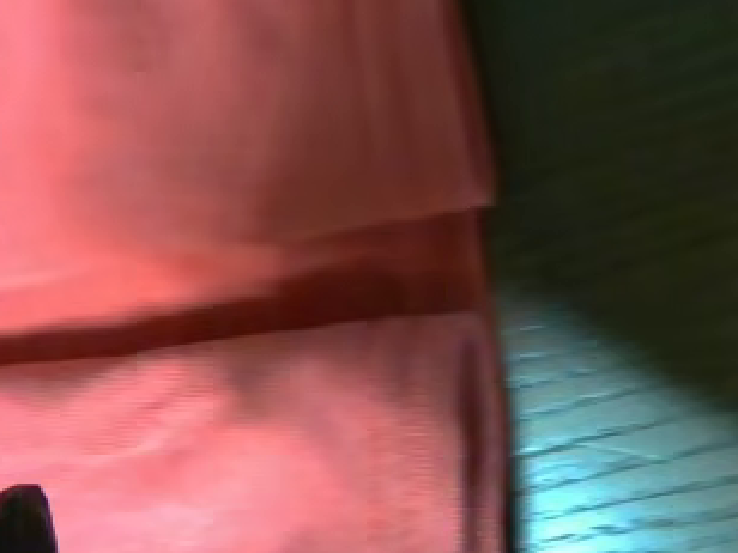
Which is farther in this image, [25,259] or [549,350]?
[25,259]

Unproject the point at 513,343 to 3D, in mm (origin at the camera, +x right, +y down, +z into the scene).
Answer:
(24, 11, 129)

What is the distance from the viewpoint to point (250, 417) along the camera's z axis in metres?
0.137

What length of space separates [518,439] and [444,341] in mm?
21

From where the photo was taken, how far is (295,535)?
0.452 feet

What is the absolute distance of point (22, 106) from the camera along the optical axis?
14.7 cm

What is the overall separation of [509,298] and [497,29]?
0.143 feet

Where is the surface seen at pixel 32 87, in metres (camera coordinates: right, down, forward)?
(-0.061, -0.034, 0.146)

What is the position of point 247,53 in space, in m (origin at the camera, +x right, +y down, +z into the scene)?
(-0.021, -0.038, 0.136)

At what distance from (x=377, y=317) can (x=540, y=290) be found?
0.028m

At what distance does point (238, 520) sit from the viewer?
14.0 centimetres

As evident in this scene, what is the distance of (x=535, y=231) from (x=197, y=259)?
0.061m

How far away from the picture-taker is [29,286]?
0.152 metres

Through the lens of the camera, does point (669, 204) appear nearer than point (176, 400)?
Yes

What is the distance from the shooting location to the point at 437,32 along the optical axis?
0.412 ft

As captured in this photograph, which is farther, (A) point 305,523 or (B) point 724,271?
(A) point 305,523

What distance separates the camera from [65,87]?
144mm

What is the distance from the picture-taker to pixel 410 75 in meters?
0.127

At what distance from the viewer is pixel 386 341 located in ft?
0.429

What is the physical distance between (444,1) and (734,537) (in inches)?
3.88
